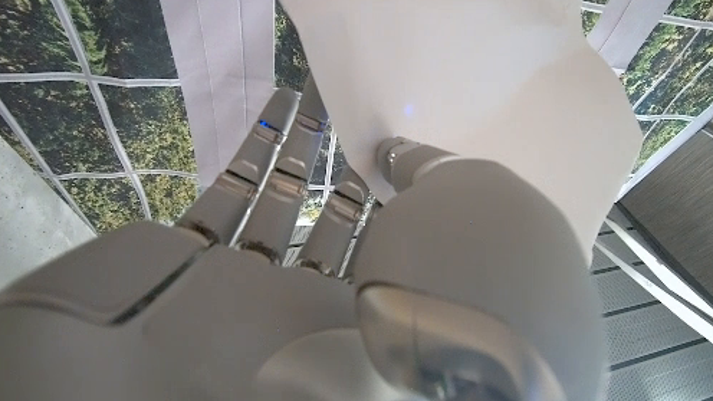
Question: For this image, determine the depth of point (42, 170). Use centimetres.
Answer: 59.2 cm

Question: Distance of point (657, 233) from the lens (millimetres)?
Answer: 1876 mm

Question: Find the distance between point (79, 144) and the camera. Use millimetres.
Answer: 570 mm

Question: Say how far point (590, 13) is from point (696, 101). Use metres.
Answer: 0.517 m

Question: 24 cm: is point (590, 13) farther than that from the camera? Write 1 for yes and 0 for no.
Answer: 1

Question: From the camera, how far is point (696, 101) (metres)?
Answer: 0.804 m

